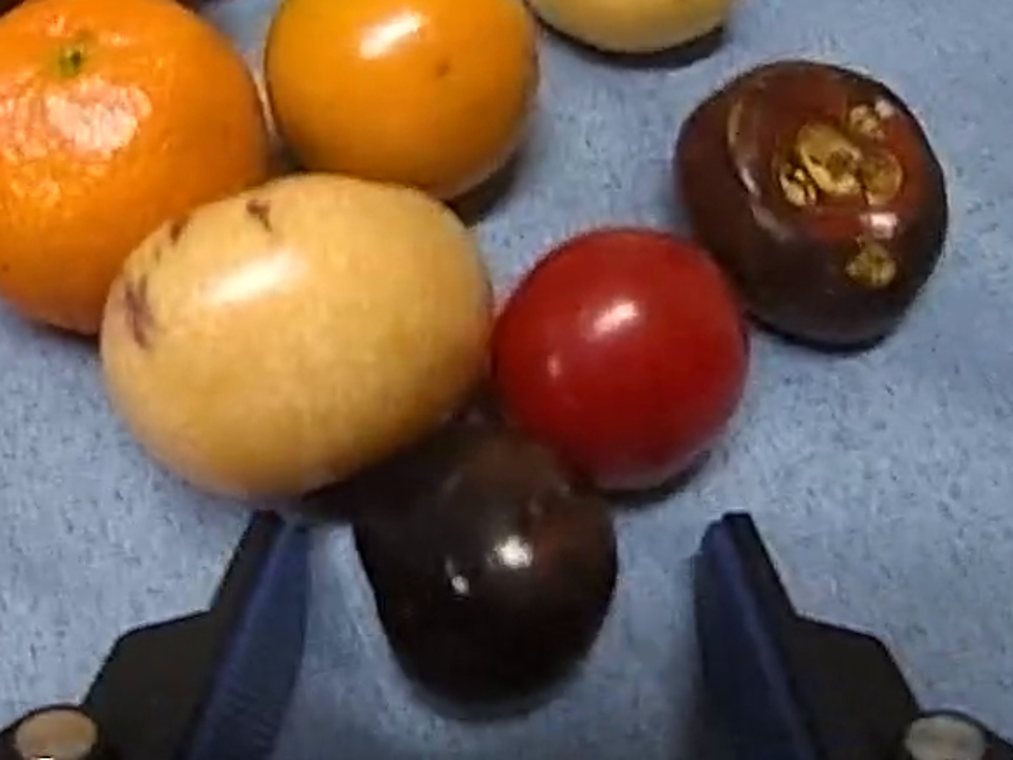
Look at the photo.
If a scanner swept across the photo starting from its right edge, which would it reach first, the brown ribbed fruit at (813, 204) or the orange tomato at (403, 65)? Answer: the brown ribbed fruit
Of the brown ribbed fruit at (813, 204) or the red tomato at (621, 361), which one would someone be wrong to call the one on the left in this photo? Answer: the brown ribbed fruit
Which has fewer pixel columns between it and the image's right edge: the mandarin at (98, 152) or the orange tomato at (403, 65)? Answer: the orange tomato
If every pixel's x is replaced by image width minus x, does the mandarin at (98, 152) then sit to the right or left of the red tomato at (621, 361)? Answer: right
